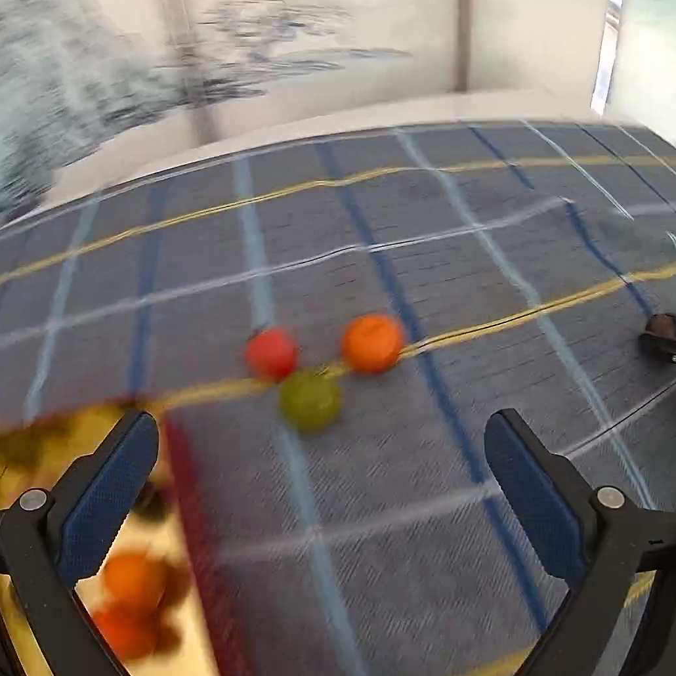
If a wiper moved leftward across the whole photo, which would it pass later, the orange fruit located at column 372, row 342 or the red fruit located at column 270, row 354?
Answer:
the red fruit
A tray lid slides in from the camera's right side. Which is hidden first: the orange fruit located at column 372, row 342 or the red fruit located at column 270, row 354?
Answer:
the orange fruit
